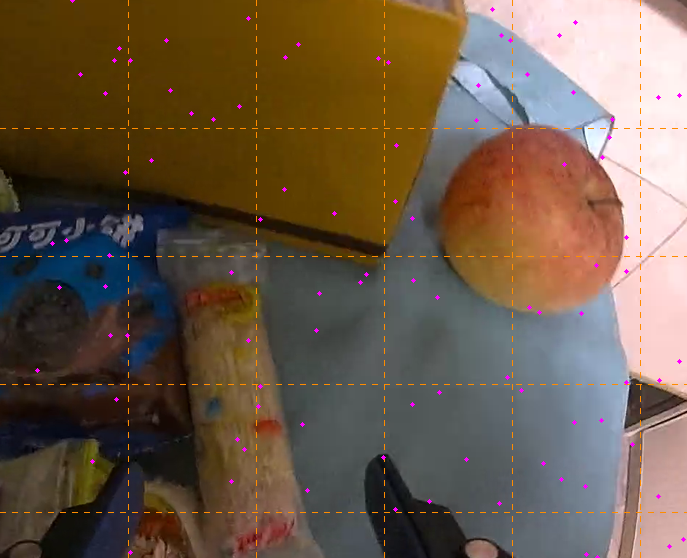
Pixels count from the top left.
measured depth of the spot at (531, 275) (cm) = 16.0
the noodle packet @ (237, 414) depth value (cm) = 13.0
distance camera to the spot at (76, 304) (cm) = 12.8
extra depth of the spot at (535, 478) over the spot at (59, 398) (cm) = 4.3
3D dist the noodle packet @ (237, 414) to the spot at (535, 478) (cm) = 12.1
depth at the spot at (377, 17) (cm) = 10.0
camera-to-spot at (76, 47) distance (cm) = 11.4
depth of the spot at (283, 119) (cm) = 13.6
